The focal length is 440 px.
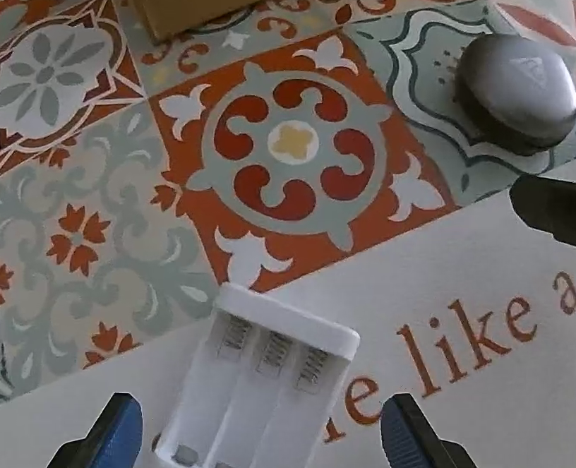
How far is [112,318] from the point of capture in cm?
14.9

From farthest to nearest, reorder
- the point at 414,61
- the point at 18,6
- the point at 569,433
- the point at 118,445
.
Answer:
the point at 18,6 > the point at 414,61 > the point at 569,433 > the point at 118,445

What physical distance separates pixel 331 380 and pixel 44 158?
155 millimetres

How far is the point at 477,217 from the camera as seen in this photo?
157 millimetres

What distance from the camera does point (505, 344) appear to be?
0.464 ft

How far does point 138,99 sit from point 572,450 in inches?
9.23

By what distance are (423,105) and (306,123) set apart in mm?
52

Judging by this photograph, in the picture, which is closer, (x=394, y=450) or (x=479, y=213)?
(x=394, y=450)

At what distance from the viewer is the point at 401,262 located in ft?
0.500

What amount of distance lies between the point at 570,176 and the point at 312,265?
0.408 feet

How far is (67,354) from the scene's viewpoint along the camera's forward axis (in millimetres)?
145

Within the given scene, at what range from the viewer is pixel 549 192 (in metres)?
0.119

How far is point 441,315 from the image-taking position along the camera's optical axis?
0.146m

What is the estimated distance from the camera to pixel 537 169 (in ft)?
0.538

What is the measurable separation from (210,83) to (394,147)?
0.273ft

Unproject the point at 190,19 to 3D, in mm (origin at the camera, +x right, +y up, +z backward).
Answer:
(-43, 101, -181)

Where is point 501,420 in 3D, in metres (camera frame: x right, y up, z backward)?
(0.078, -0.064, -0.132)

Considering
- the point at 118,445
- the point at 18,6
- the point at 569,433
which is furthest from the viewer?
the point at 18,6

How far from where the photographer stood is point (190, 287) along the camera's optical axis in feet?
0.498

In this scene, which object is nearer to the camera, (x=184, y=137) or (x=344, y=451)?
(x=344, y=451)

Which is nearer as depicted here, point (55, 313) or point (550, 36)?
point (55, 313)

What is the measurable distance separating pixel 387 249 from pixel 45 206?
141 millimetres

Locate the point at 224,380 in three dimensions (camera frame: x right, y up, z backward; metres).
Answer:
(-0.020, -0.047, -0.133)
